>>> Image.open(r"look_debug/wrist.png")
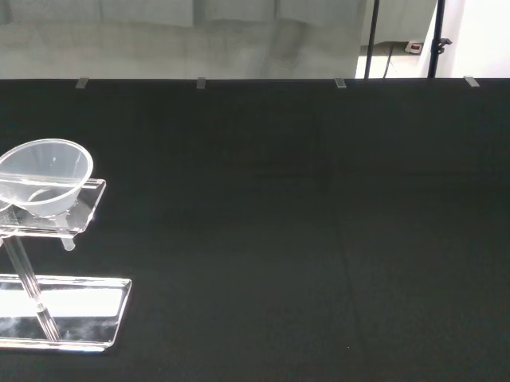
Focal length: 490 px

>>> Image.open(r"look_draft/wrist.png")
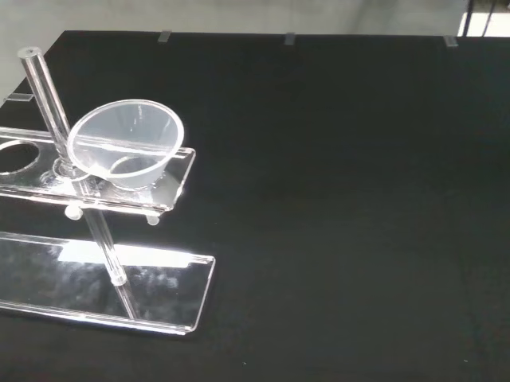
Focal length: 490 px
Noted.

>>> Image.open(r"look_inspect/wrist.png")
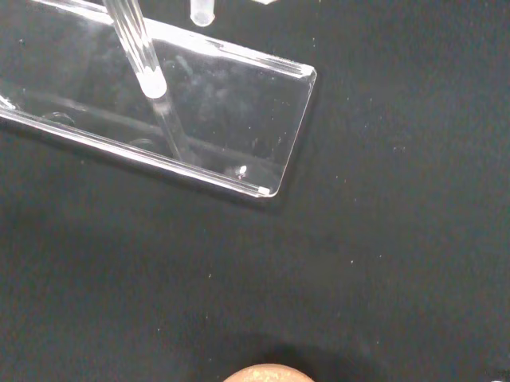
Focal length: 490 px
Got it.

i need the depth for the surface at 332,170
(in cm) 31 cm
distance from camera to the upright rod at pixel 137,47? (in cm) 27 cm
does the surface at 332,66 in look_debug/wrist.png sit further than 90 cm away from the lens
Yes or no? yes
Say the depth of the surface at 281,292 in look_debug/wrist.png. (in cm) 62 cm
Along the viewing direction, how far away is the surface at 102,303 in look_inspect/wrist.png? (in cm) 29 cm
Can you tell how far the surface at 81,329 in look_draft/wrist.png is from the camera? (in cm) 51 cm
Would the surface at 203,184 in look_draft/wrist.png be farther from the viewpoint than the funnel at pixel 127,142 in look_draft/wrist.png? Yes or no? yes
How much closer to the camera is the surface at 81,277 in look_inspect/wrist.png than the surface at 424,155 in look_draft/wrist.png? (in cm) 40 cm
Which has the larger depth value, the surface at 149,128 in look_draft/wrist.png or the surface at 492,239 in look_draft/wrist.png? the surface at 492,239 in look_draft/wrist.png
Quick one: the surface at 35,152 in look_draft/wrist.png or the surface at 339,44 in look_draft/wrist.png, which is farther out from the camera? the surface at 339,44 in look_draft/wrist.png
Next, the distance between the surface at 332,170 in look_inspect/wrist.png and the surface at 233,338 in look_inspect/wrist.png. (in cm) 12 cm
